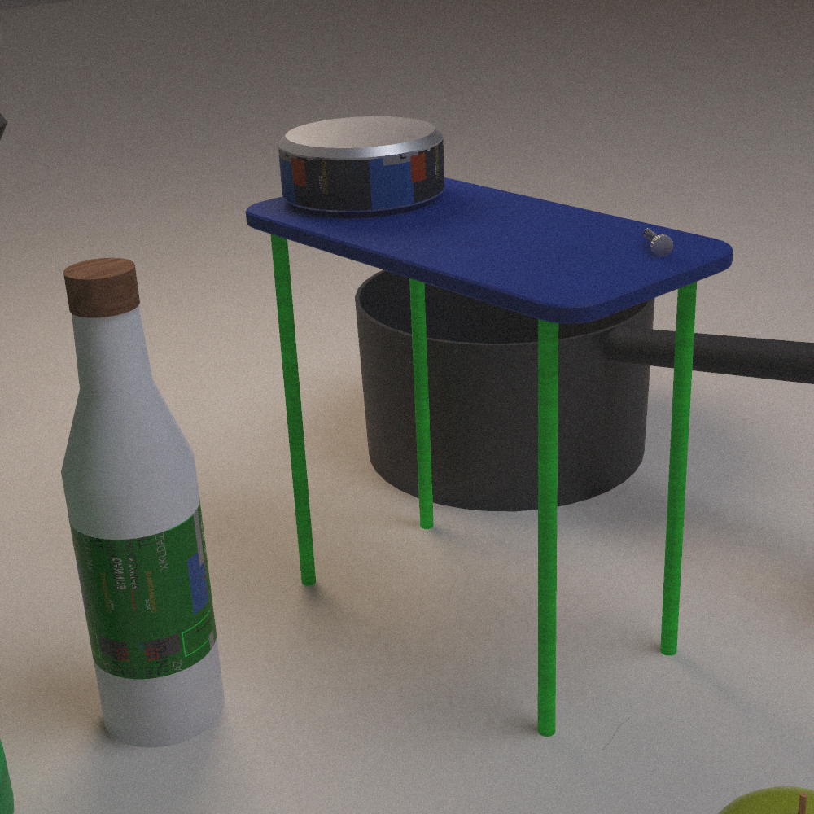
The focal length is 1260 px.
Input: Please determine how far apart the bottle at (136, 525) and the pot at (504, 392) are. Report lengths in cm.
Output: approximately 28.3cm
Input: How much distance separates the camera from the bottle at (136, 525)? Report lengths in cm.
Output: approximately 55.4cm
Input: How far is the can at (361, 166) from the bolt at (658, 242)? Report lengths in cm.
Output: approximately 15.4cm
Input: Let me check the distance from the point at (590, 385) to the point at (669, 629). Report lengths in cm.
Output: approximately 18.3cm
